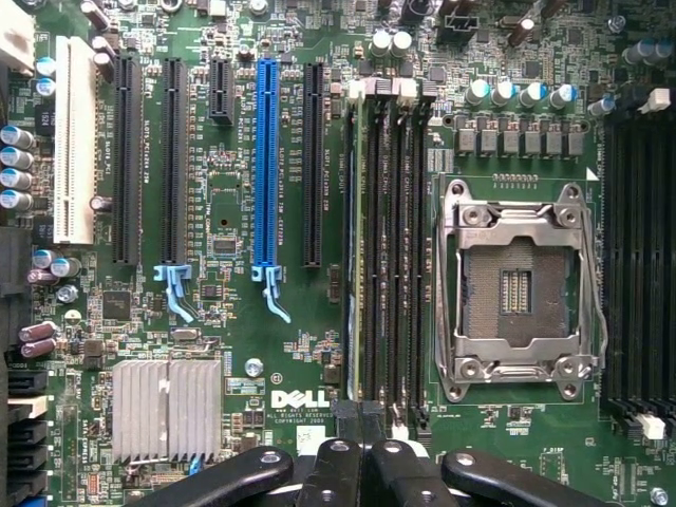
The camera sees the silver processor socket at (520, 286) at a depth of 20 centimeters.
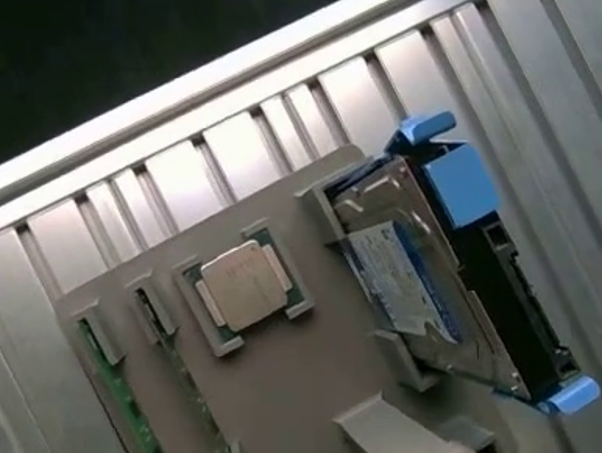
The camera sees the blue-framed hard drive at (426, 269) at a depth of 26 centimeters.
